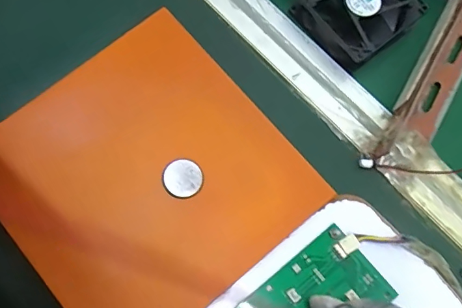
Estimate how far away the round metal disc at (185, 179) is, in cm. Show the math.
Edge pixels: (161, 178), (204, 178)
Actual span ≈ 3.1 cm
Span in pixels = 204 − 161 = 43 px
Focal length ≈ 420 px
Distance from the camera = focal length × actual span / span in pixels = 420 × 3.1 / 43 = 30.3 cm
